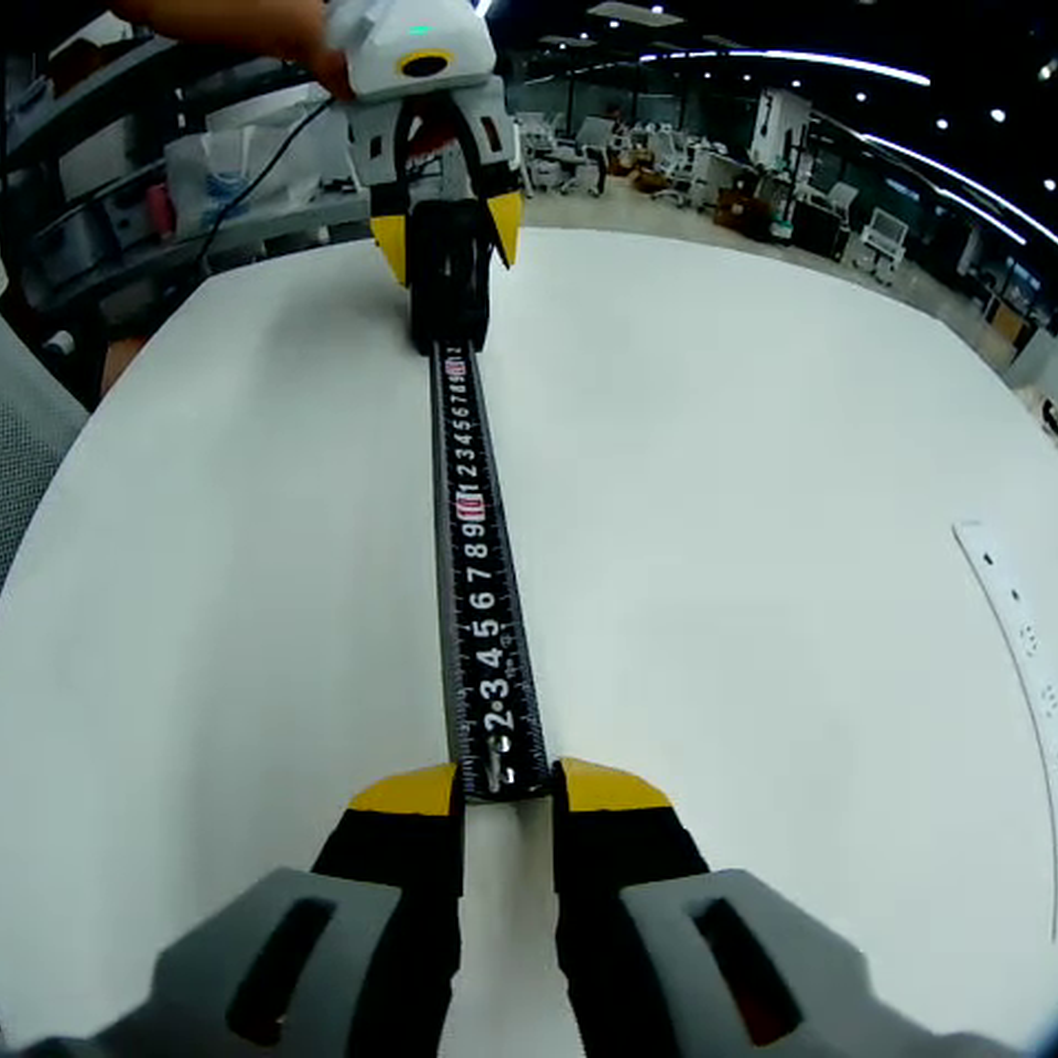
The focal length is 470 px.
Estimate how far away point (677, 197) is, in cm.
364.4
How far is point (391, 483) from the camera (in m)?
0.197
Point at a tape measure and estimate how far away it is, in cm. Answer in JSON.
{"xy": [494, 721], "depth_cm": 12.4}
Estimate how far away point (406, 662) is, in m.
0.150
